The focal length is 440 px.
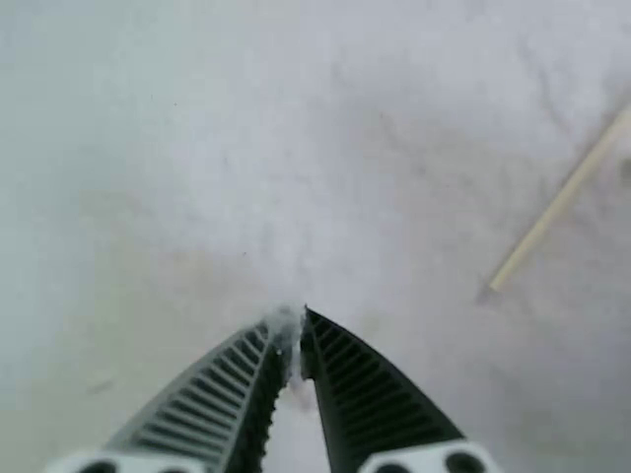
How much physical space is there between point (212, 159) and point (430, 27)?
108mm

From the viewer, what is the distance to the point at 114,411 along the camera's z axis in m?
0.185

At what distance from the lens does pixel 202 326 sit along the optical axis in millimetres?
184

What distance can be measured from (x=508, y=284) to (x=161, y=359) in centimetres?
14.0

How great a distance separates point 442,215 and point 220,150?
100 mm

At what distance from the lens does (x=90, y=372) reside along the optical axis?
7.52 inches

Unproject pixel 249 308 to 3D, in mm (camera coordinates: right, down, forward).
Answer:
(-27, 29, 181)

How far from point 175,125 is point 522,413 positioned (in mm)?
183

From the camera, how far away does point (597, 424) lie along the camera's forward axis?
14.8cm

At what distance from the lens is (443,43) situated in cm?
18.4

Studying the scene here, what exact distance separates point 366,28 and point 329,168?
2.53 inches

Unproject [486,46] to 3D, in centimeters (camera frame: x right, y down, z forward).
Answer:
(6.8, -7.7, 18.0)

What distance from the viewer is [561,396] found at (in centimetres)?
15.2

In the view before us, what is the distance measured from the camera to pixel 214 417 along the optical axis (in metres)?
0.089

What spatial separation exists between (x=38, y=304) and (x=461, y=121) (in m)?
0.201

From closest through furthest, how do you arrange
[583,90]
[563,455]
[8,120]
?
[563,455] < [583,90] < [8,120]

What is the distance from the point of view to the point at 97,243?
0.202 m

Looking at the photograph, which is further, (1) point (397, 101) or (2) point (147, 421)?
(1) point (397, 101)

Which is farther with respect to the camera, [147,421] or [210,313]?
[210,313]

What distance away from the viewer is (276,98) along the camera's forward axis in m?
0.197

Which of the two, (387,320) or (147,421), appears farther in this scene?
(387,320)

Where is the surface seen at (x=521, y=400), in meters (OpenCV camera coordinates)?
(0.070, 0.056, 0.154)

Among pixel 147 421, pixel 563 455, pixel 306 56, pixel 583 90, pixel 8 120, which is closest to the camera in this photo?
pixel 147 421
